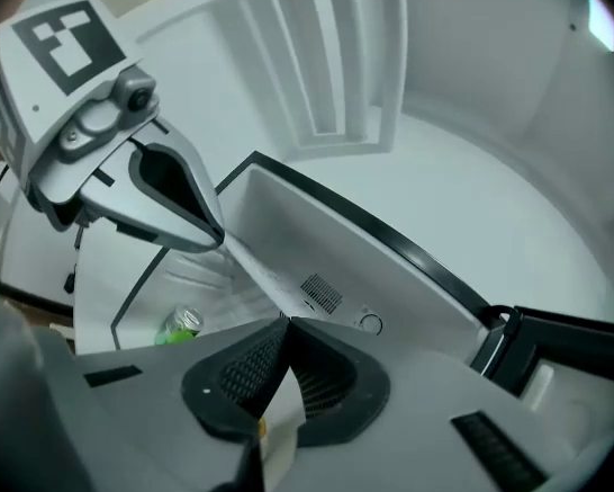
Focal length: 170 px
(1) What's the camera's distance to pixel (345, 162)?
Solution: Approx. 92.1cm
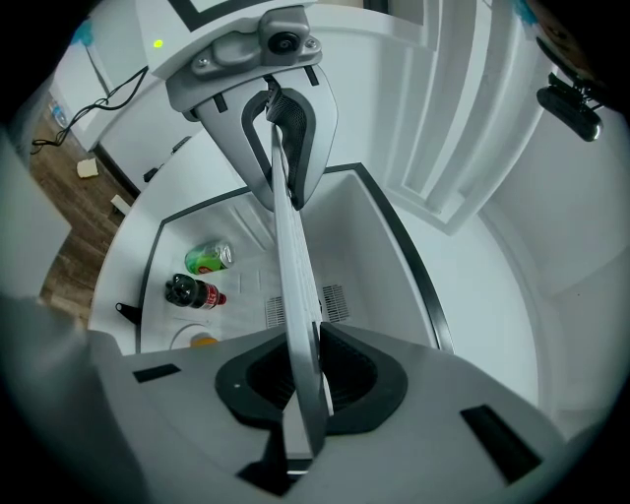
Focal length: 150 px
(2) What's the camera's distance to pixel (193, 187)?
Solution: Approx. 37.7cm
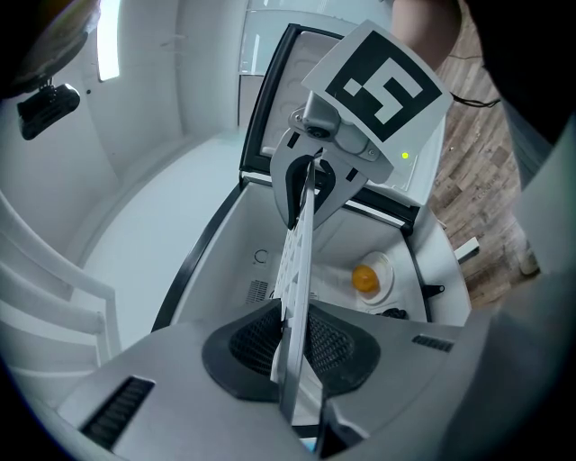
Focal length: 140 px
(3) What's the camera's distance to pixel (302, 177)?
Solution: Approx. 15.3cm
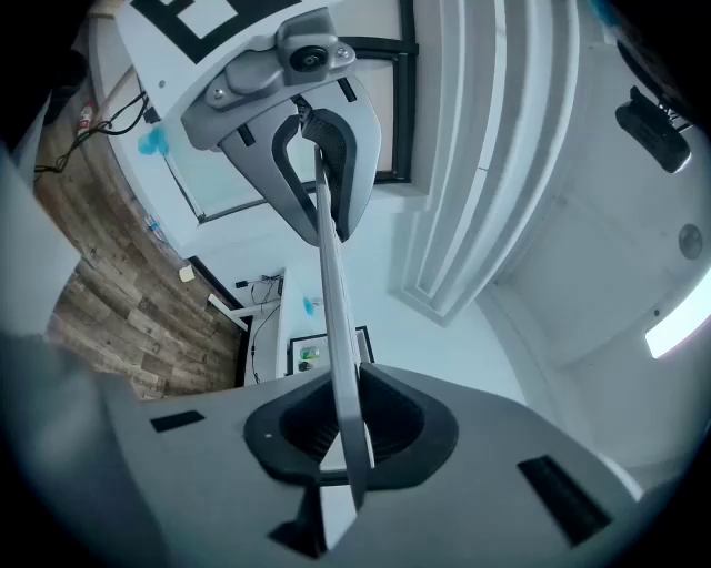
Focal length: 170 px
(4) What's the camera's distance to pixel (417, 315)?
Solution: Approx. 148.2cm
